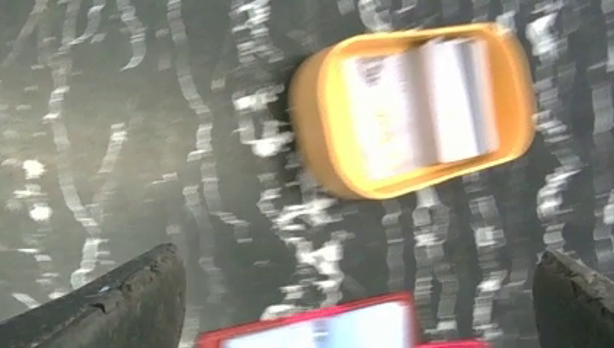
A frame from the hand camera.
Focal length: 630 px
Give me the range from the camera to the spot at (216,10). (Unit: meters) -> 0.386 m
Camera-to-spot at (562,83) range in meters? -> 0.571 m
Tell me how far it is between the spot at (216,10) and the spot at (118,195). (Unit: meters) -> 0.125 m
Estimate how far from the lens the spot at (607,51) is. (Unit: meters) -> 0.616 m
